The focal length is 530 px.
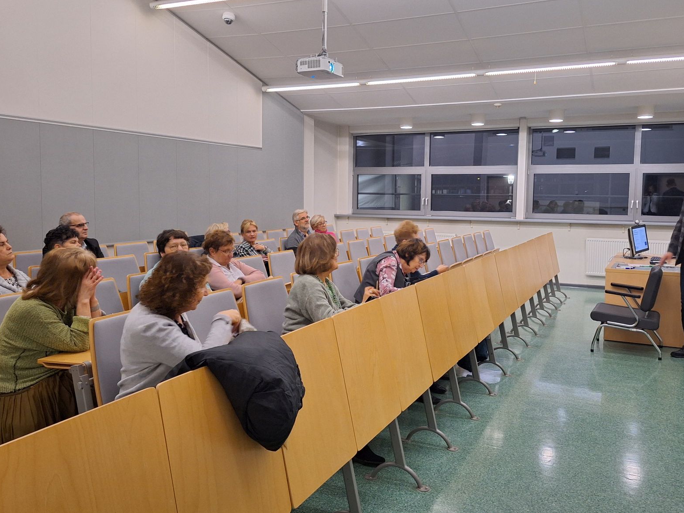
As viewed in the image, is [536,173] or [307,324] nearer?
[307,324]

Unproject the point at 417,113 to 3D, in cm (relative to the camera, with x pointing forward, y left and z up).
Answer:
(960, -138, 261)

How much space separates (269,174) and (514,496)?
23.7 feet

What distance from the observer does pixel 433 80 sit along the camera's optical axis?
796 cm

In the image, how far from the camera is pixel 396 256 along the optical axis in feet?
12.7

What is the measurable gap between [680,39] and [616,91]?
1.64m

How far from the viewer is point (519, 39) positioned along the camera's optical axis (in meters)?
6.38

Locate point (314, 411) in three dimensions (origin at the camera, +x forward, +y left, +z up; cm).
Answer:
(206, 10, -59)

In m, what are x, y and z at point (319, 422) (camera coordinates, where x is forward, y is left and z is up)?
(2.08, 0.09, -0.63)

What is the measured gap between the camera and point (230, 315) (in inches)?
84.8

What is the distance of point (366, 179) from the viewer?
11322mm

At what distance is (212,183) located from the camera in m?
7.88

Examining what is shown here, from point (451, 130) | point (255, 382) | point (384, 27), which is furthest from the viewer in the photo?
point (451, 130)

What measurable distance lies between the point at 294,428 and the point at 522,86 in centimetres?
725

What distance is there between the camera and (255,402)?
160 centimetres

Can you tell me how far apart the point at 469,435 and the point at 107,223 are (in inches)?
194

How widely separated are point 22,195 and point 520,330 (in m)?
5.42

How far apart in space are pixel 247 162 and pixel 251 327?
6764 mm

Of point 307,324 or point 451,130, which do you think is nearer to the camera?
point 307,324

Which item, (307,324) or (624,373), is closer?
(307,324)

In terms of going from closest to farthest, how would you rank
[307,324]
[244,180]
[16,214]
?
[307,324], [16,214], [244,180]

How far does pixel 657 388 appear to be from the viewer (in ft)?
13.7

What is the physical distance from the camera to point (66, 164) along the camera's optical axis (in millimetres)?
5880
